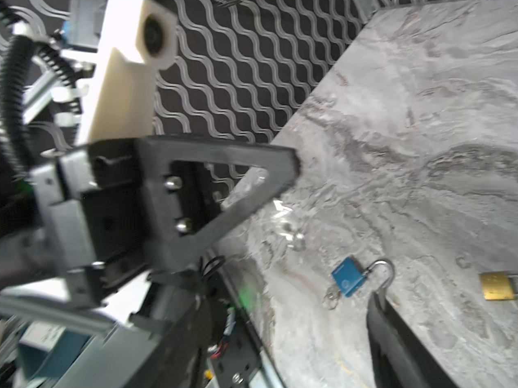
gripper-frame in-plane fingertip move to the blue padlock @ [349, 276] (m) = right: 0.085 / down: 0.214
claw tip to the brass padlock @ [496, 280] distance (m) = 0.293
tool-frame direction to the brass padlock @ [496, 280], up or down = down
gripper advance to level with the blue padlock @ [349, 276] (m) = 0.197
